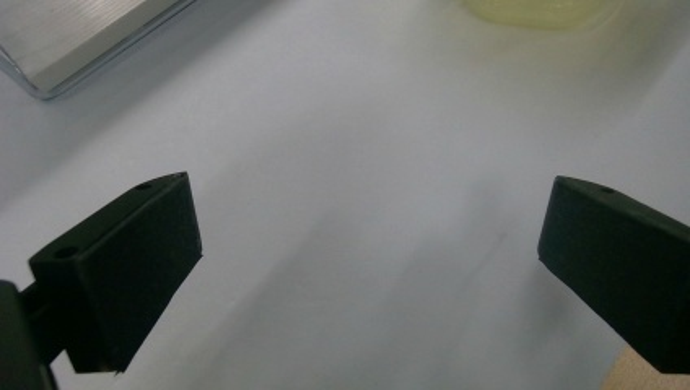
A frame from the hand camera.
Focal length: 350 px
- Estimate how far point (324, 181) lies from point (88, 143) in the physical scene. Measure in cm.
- 11.6cm
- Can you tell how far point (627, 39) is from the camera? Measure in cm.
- 15.6cm
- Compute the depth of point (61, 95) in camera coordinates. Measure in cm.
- 18.1cm
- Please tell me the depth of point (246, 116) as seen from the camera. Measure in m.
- 0.160m
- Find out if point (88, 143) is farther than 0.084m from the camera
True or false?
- true
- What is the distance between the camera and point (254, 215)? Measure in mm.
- 138mm
